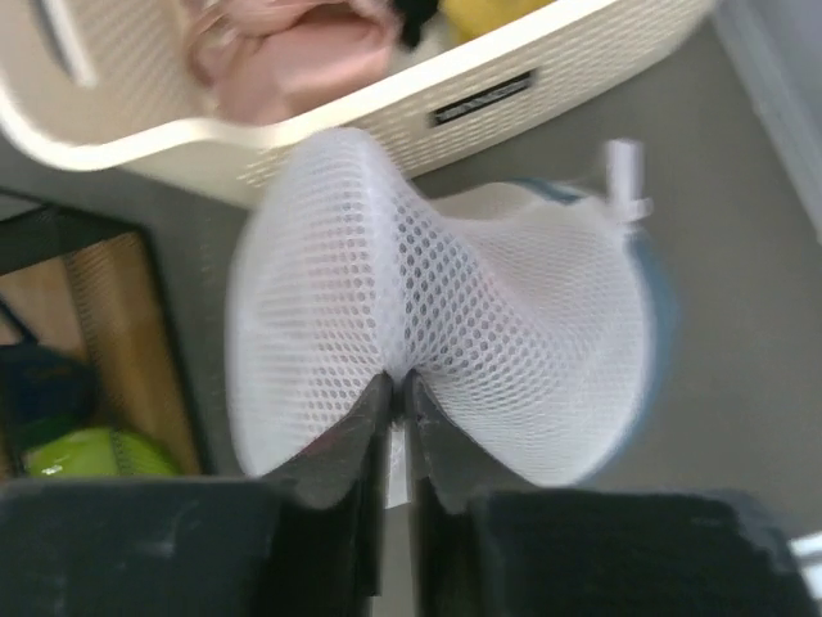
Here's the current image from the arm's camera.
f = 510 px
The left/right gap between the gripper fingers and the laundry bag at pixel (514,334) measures 3.7 centimeters right.
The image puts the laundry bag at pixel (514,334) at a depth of 16.1 centimeters.
